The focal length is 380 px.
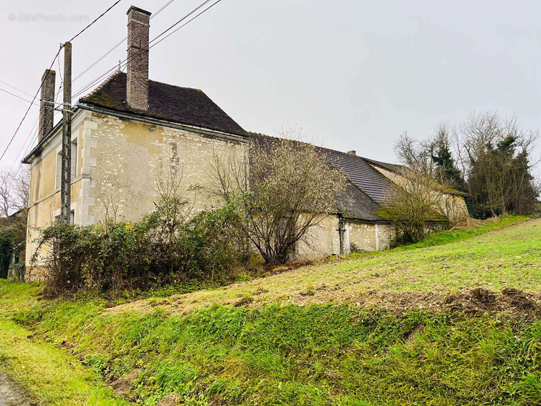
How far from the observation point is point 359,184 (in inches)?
979

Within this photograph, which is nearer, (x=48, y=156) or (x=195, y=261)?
(x=195, y=261)

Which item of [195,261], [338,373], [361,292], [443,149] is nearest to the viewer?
[338,373]

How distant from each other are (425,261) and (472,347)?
721cm

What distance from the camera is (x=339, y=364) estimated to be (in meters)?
4.04

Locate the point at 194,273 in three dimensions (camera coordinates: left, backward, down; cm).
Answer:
(243, -1217, 225)

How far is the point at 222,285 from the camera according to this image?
12133 mm

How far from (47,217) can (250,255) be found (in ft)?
31.5

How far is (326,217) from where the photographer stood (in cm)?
1831

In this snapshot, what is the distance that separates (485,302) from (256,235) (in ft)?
39.2

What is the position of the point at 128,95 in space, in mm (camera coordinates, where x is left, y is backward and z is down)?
(5561, -14883, -4228)

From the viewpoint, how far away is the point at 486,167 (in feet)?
107

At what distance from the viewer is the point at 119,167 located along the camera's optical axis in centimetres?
1407

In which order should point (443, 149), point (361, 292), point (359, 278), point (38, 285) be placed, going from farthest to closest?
point (443, 149)
point (38, 285)
point (359, 278)
point (361, 292)

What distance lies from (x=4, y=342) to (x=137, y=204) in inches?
300

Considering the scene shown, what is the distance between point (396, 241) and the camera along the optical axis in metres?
21.3

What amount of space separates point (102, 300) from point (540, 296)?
31.4 feet

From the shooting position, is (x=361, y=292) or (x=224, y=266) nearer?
(x=361, y=292)

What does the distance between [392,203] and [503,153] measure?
58.5 feet

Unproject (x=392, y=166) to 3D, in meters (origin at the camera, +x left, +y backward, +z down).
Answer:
(-11.02, -34.41, -3.34)

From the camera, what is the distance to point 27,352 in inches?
257

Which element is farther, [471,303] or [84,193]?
[84,193]

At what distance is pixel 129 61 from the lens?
1486cm
